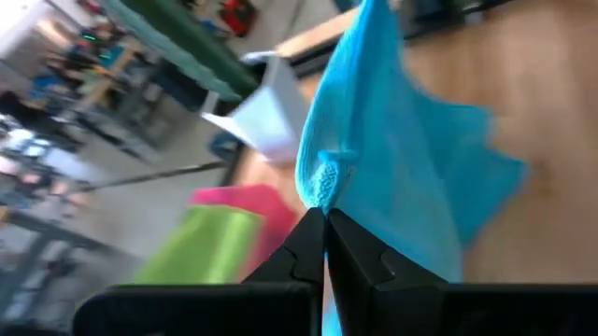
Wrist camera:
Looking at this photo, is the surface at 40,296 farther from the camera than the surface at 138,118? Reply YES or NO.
NO.

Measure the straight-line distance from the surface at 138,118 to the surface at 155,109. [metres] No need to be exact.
As the crow flies, the surface at 138,118 to the surface at 155,109 is 0.3 m.

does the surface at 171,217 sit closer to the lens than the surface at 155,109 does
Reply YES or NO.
YES.

